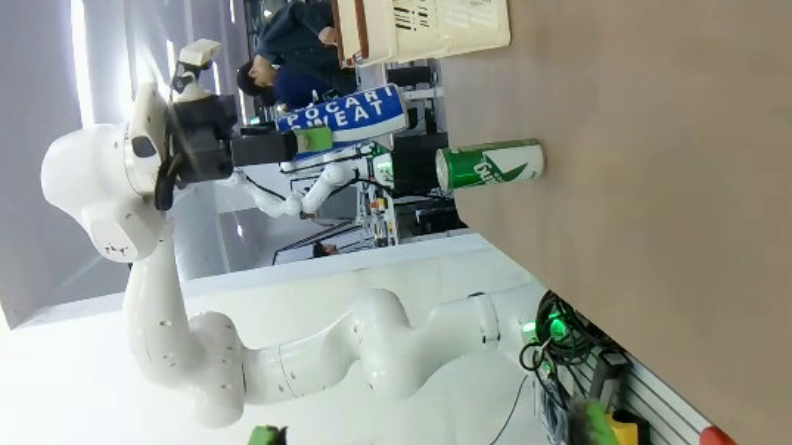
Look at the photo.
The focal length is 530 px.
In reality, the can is 0.05 m wide.
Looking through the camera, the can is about 0.64 m away.
